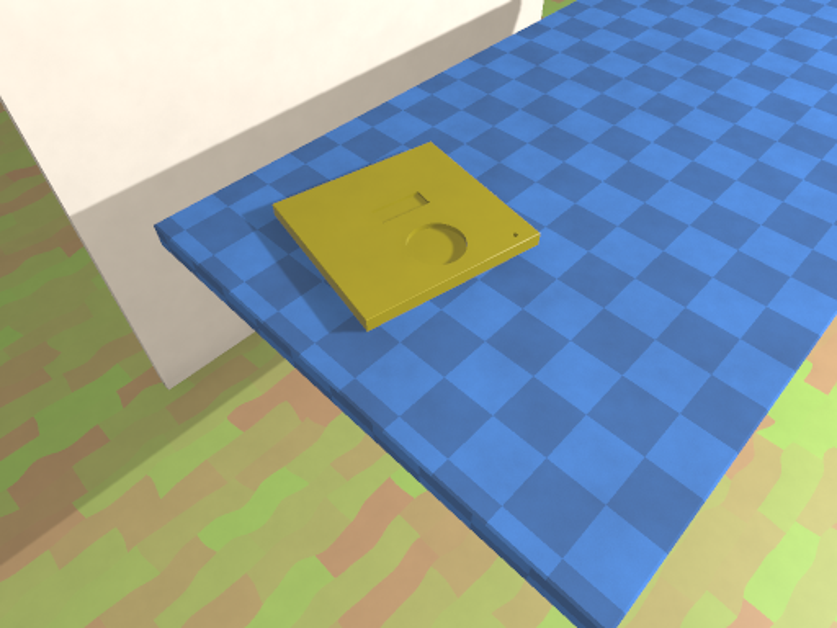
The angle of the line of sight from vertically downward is 40°.
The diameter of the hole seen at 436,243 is 5 cm.
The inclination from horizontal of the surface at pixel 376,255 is 0°.
